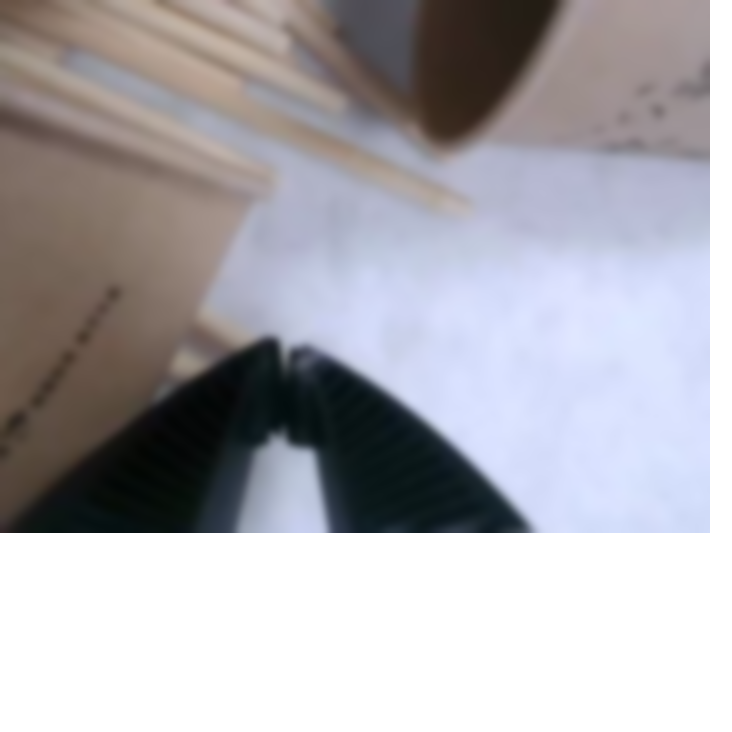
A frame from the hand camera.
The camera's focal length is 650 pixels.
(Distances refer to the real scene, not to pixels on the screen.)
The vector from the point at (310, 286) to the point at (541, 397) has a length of 2 inches.
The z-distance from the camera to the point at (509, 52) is 5 inches.
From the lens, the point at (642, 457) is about 6 inches away.
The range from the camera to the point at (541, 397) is 5 inches.
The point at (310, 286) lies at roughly 5 inches from the camera.
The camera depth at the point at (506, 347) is 5 inches.
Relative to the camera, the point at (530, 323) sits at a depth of 6 inches.
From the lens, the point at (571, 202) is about 6 inches away.
